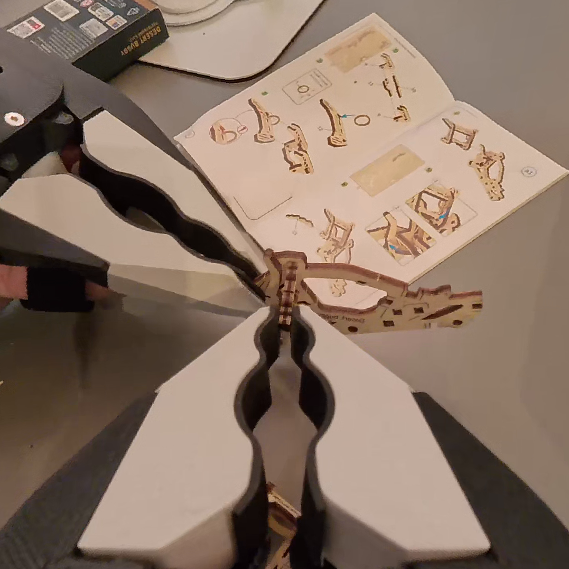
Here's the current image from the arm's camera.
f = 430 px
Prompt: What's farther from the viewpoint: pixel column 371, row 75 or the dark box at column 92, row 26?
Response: The dark box at column 92, row 26 is the more distant one.

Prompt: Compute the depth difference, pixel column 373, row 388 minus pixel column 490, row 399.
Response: Looks like -93 mm.

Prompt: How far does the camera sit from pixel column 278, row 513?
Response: It's about 162 mm away.

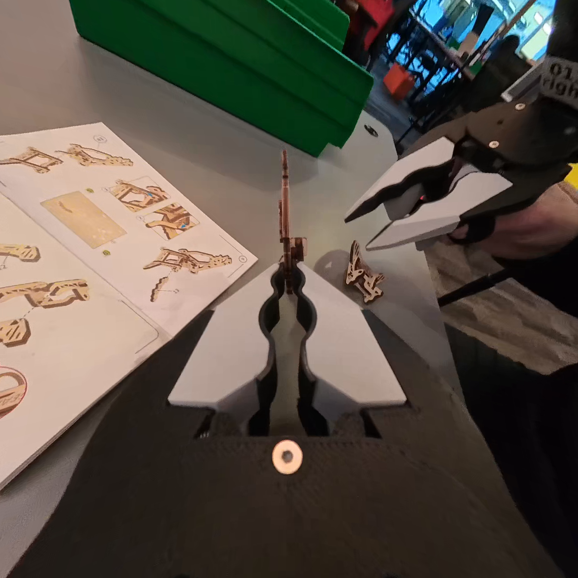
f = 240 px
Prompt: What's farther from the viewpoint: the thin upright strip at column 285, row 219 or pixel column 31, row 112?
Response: Pixel column 31, row 112 is the more distant one.

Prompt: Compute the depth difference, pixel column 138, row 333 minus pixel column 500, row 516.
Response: Looks like 88 mm.

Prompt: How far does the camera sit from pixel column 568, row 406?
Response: It's about 194 mm away.

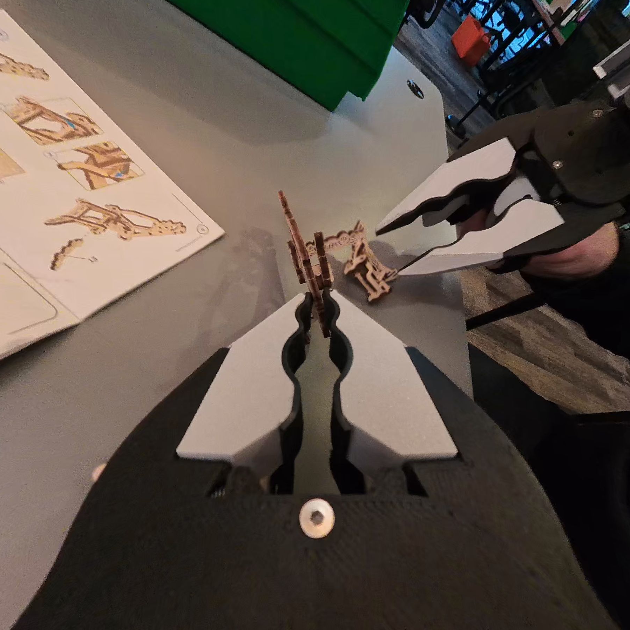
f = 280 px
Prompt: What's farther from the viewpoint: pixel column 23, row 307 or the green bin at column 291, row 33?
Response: The green bin at column 291, row 33 is the more distant one.

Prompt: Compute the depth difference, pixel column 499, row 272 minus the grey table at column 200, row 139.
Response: Looks like 32 mm.

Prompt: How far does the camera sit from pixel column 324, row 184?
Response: It's about 246 mm away.

